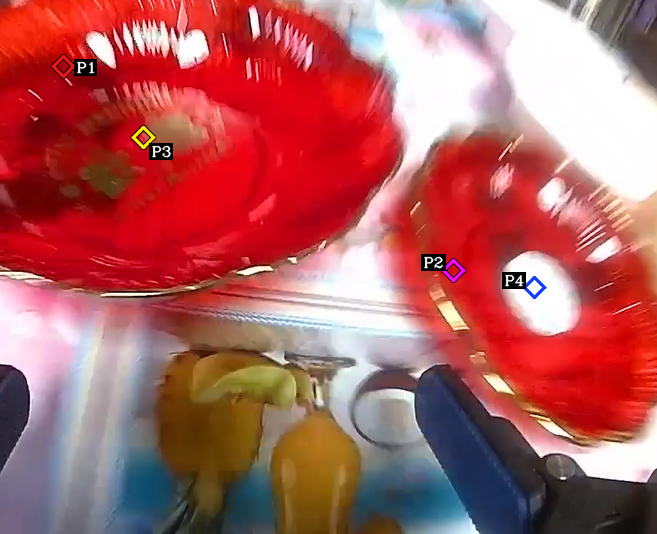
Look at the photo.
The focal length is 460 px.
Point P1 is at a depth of 20 cm.
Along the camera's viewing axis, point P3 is 19 cm out.
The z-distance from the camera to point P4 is 21 cm.
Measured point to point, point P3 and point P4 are 20 cm apart.
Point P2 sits 19 cm from the camera.
